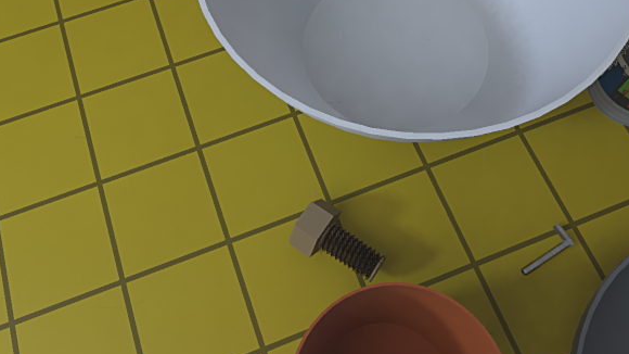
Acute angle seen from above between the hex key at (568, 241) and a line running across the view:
31 degrees
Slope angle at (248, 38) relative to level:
66 degrees
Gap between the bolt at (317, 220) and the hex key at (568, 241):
7.0 cm
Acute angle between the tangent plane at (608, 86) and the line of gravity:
0 degrees
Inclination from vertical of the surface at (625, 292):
49 degrees
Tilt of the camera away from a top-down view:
20 degrees
